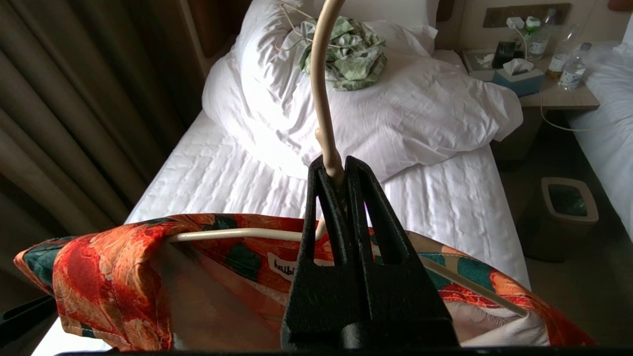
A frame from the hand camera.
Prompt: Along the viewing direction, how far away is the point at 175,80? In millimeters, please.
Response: approximately 1986 millimeters

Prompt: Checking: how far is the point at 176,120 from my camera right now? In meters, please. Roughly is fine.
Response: approximately 2.02 meters

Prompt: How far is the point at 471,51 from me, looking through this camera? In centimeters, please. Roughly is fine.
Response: approximately 158 centimeters

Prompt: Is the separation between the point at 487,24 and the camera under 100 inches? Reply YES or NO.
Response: YES

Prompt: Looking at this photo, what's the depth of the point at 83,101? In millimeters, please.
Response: approximately 1493 millimeters

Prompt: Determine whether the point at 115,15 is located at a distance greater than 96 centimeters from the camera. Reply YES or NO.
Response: YES

